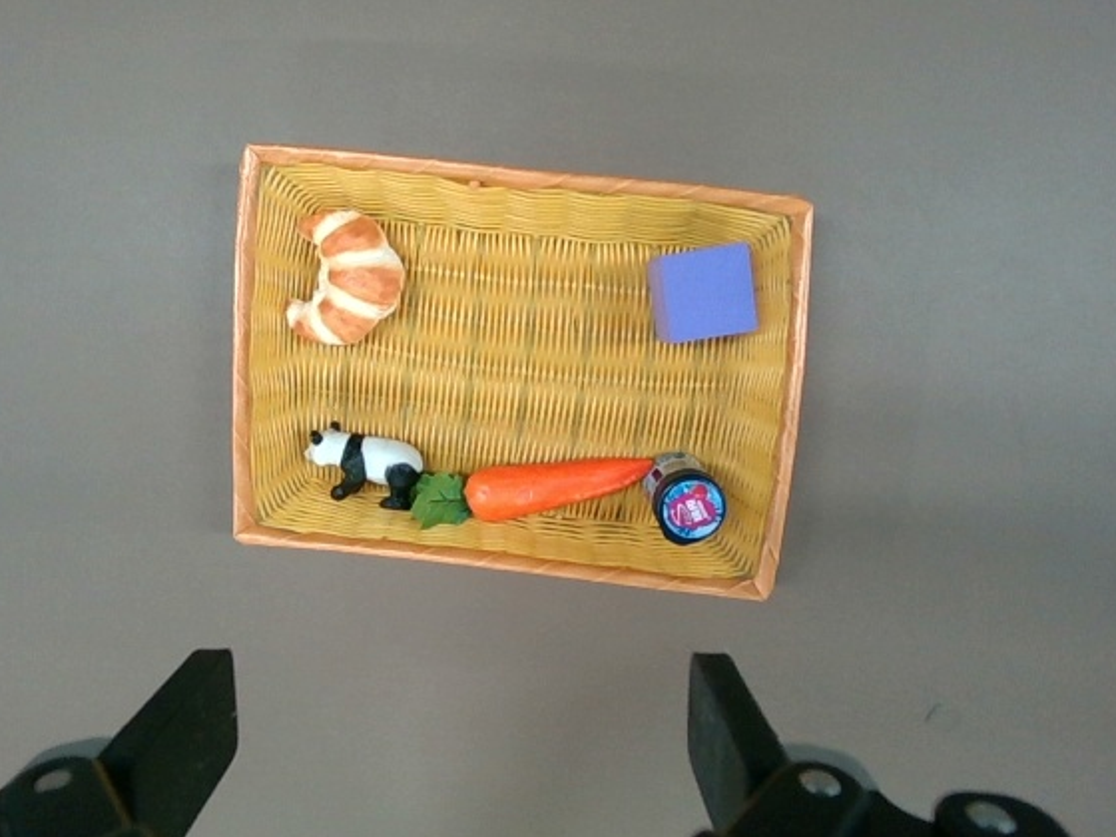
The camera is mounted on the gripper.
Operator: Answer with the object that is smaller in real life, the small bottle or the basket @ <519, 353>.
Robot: small bottle
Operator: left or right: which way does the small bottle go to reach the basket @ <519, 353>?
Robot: left
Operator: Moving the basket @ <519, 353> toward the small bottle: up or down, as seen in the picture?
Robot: down
